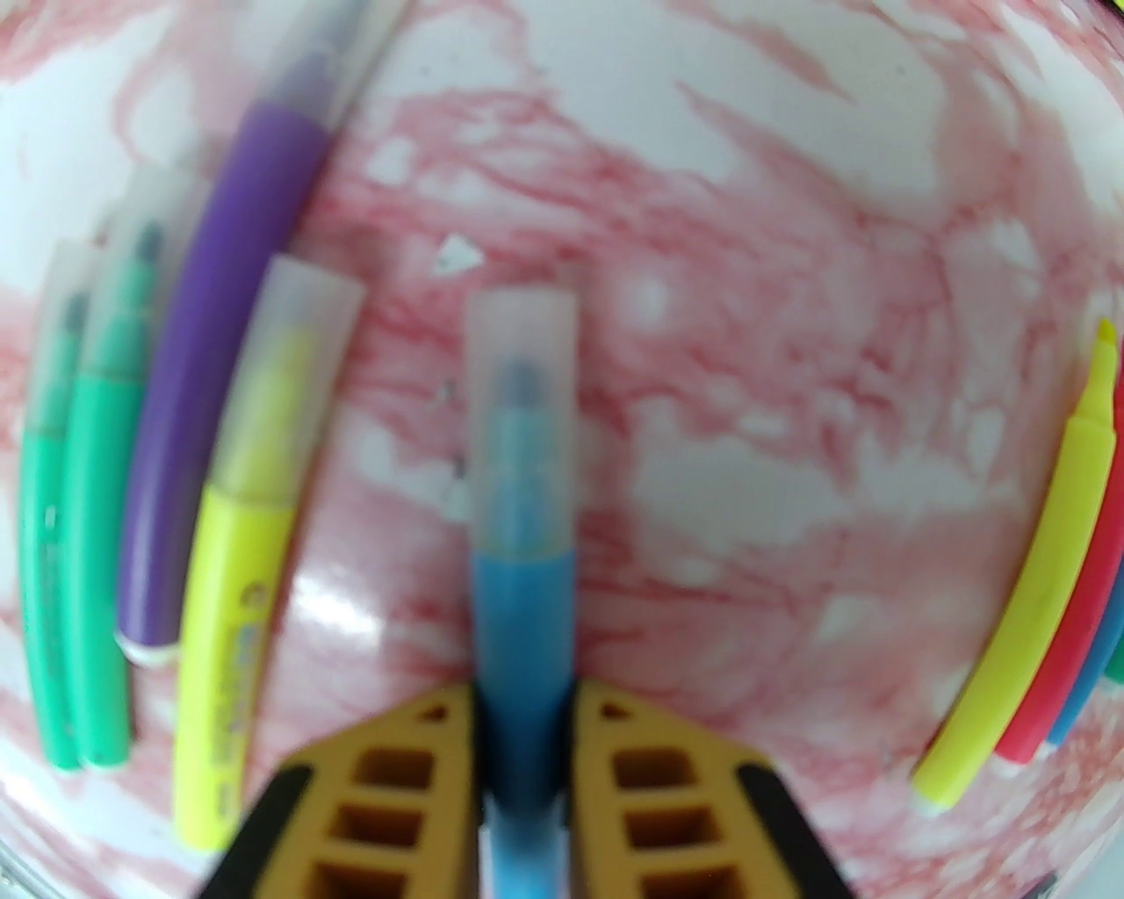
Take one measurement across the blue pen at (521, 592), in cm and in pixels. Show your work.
Real size ≈ 1.5 cm
Edges: (472, 592), (574, 592)
Size in pixels = 574 - 472 = 102 px
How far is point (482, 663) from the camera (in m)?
0.083
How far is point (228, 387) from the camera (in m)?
0.079
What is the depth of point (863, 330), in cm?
8.5
